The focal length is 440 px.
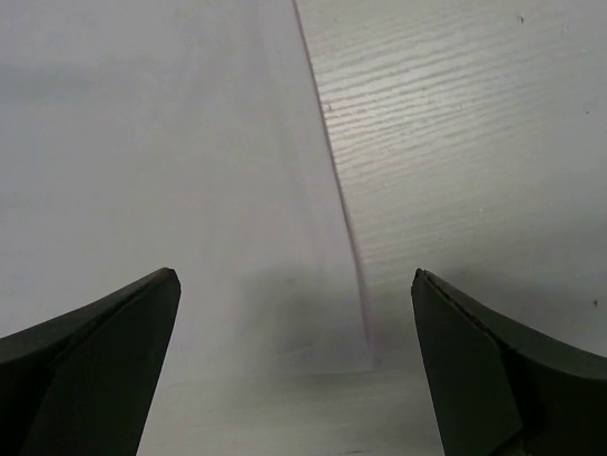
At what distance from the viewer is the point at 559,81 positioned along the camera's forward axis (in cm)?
16.2

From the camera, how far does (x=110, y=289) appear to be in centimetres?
23.3

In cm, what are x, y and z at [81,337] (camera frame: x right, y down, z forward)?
(-4.5, 2.2, 8.9)

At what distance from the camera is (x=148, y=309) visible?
0.405 feet

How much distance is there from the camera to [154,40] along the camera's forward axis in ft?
0.693

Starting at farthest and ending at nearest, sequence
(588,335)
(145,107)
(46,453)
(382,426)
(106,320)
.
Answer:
(145,107)
(382,426)
(588,335)
(106,320)
(46,453)

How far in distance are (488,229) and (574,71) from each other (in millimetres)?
66

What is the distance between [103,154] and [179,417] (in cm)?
14.2

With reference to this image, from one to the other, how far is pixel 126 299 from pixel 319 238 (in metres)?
0.100

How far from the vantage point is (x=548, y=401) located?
6.5cm

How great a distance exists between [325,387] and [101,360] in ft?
0.417

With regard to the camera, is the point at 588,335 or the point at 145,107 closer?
the point at 588,335

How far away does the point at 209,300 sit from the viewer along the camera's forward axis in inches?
8.49

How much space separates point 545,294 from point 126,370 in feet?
0.505

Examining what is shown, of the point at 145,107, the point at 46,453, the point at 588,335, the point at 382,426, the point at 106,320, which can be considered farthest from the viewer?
the point at 145,107

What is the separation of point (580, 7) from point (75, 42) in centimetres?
23.0

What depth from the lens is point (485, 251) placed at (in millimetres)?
176

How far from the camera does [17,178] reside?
0.244 meters

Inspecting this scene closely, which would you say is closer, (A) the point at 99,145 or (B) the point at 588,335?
(B) the point at 588,335

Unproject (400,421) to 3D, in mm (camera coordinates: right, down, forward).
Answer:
(44, 87, 193)

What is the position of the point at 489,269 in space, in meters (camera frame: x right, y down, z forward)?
(0.076, 0.017, 0.176)

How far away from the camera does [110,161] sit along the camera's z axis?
225 millimetres

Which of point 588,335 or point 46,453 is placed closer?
point 46,453
